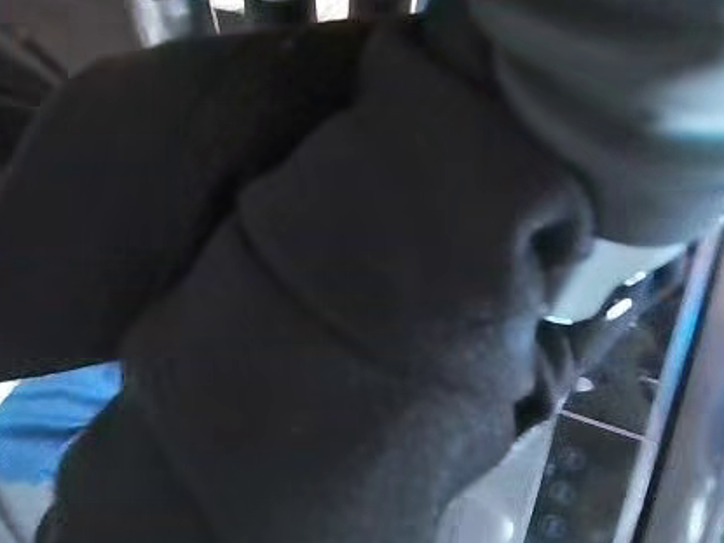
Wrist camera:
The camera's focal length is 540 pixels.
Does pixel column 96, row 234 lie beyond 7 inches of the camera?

Nope

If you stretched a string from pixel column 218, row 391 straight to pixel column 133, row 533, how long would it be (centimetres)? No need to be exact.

2 centimetres

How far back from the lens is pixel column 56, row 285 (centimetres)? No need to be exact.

8 centimetres

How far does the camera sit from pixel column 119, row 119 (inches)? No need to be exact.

3 inches

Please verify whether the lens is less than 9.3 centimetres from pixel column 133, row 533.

Yep

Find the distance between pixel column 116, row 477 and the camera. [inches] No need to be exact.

3 inches

